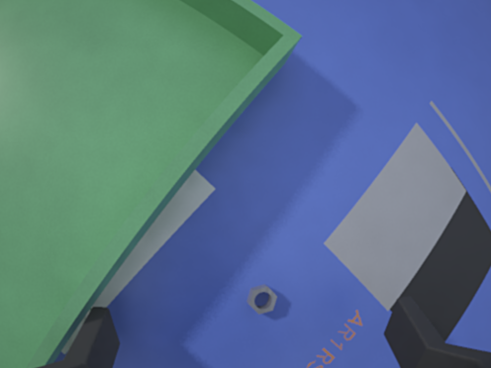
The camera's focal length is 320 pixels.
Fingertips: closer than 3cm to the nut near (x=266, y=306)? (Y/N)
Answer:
Y
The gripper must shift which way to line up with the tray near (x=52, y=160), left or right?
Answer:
left
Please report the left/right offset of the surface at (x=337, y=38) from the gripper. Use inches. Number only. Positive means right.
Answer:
1.6
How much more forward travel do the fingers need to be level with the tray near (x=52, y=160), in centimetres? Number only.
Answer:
3.1
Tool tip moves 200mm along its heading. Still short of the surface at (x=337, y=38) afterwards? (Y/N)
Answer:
N
